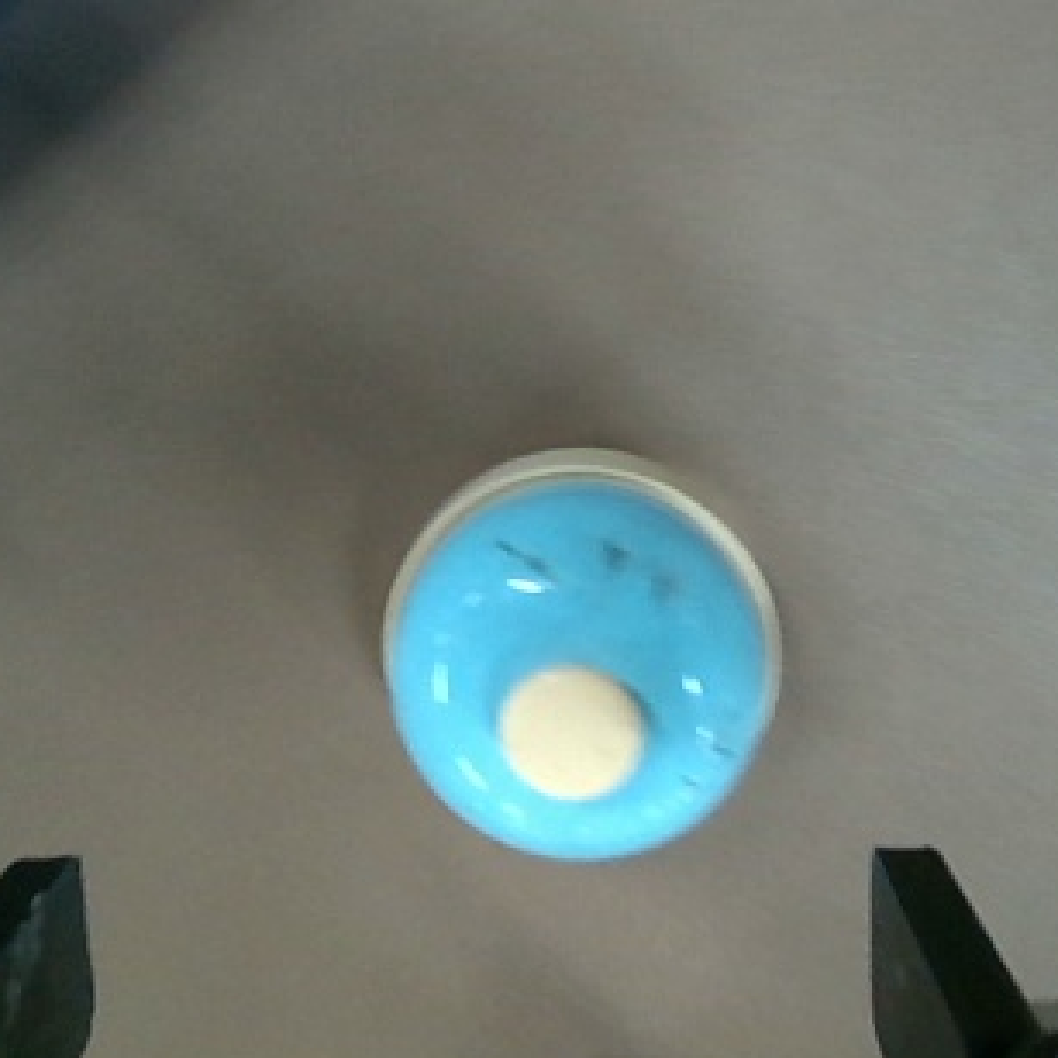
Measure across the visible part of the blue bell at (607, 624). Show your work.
True size ≈ 6.0 cm
Edges: (453, 812), (703, 509)
Size in the image = √((703 - 453)² + (812 - 509)²) = 393 px
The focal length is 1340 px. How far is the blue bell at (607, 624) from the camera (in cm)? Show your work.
Distance from the camera = focal length × true size / size in the image = 1340 × 6.0 / 393 = 20.5 cm
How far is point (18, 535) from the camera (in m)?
0.230
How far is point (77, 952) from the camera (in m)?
0.148
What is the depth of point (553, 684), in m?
0.187
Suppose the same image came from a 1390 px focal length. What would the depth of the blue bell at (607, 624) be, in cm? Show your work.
Distance from the camera = focal length × true size / size in the image = 1390 × 6.0 / 393 = 21.2 cm
